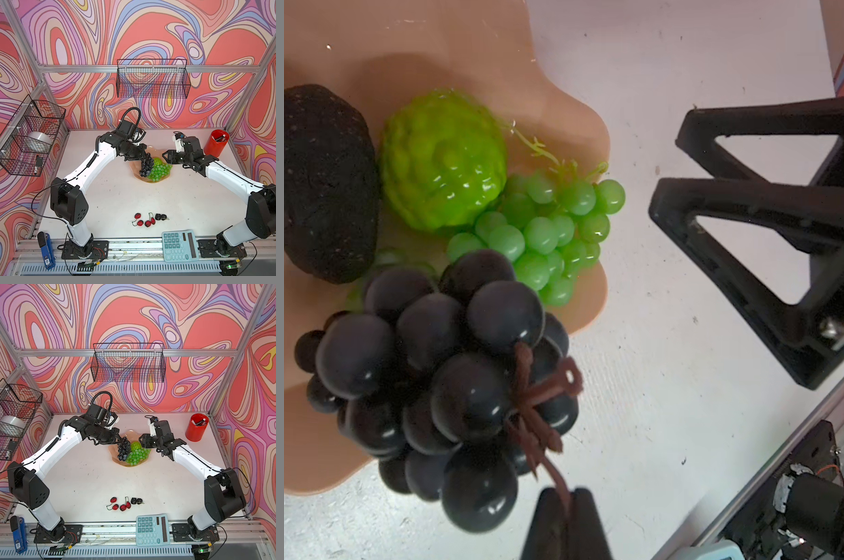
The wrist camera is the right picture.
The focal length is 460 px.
Teleop here, how wide is the bumpy lime-green ball at (443,160) so I can set the jaws?

0.063 m.

What depth does the camera see the bumpy lime-green ball at (443,160) at?

0.219 m.

